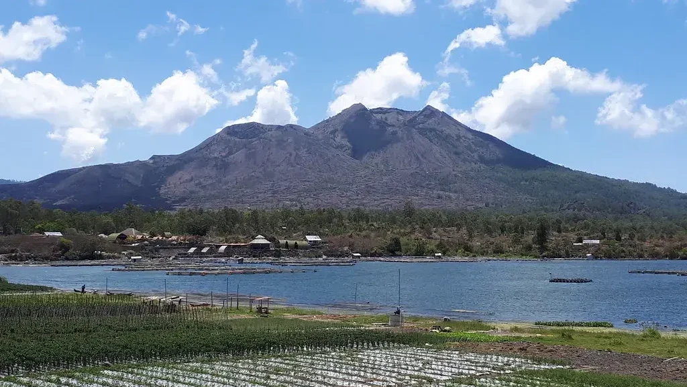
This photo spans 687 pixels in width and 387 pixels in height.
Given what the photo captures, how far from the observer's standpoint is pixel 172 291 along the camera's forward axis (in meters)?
70.6

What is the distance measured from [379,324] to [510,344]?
11236 mm

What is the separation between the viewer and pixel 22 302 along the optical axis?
40.6 m

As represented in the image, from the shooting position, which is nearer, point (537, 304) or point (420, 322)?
point (420, 322)

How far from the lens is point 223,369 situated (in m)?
21.6

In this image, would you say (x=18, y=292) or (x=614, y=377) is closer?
(x=614, y=377)

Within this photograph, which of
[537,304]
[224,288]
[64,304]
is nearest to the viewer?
[64,304]

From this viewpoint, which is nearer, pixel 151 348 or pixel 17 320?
pixel 151 348

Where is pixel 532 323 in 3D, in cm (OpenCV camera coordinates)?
(1241, 855, 4212)

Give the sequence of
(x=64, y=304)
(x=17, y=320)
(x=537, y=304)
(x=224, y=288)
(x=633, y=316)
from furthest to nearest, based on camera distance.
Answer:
1. (x=224, y=288)
2. (x=537, y=304)
3. (x=633, y=316)
4. (x=64, y=304)
5. (x=17, y=320)

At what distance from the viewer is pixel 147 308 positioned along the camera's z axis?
39281 millimetres

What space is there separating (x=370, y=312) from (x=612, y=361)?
87.9ft

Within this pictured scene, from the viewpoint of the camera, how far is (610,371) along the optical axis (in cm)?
2162

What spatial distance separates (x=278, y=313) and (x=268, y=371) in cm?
2359

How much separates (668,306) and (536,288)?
866 inches

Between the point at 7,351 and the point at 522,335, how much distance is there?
23404mm

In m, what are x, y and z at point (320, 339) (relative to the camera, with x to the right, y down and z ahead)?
(-1.01, 6.33, 27.89)

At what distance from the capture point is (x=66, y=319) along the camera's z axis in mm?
31906

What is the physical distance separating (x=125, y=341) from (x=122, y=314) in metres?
12.3

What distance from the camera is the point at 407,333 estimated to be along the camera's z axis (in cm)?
3062

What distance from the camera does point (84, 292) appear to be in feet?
182

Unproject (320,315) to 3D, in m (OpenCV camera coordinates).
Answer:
(-1.59, 8.38, 44.00)

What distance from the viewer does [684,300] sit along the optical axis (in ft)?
209
